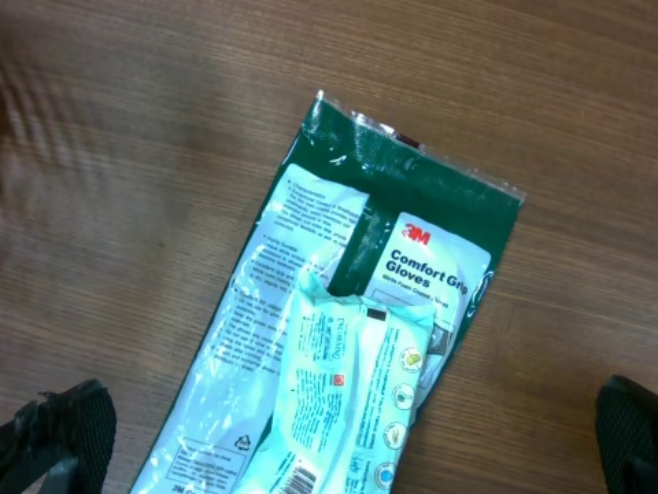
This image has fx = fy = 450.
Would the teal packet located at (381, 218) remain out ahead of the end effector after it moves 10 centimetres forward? Yes
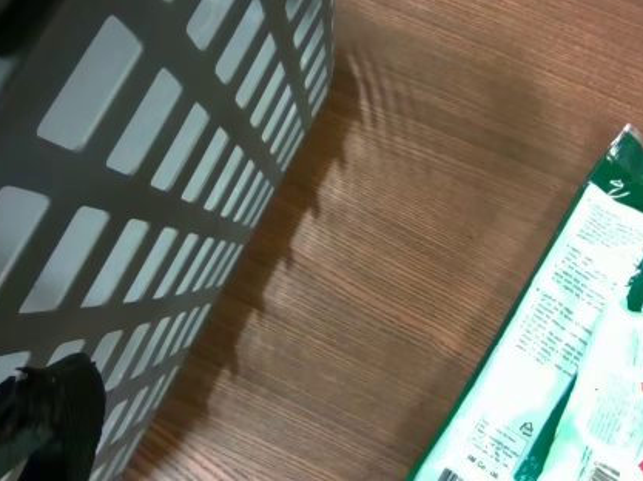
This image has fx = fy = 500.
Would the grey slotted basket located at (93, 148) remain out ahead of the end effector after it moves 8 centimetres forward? No
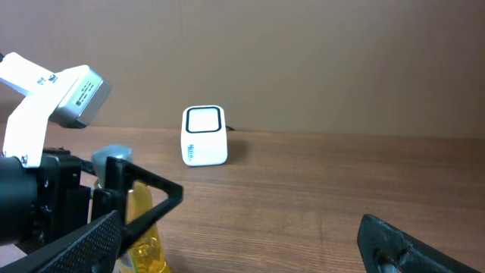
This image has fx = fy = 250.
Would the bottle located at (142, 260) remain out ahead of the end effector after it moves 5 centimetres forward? Yes
